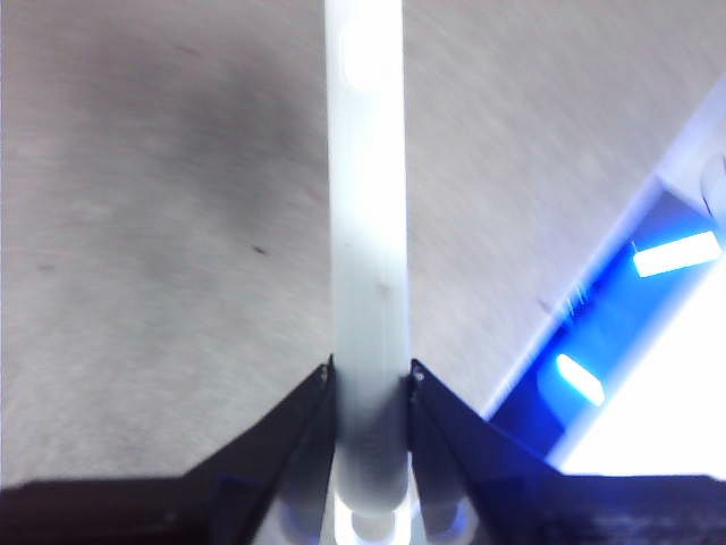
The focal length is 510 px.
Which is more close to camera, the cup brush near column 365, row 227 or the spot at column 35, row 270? the cup brush near column 365, row 227
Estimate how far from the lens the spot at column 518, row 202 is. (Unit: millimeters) 273 mm
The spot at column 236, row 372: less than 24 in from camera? yes
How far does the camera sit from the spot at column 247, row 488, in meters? 0.069 m
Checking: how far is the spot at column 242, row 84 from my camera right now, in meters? 0.284 m
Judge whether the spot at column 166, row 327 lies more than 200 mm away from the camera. yes
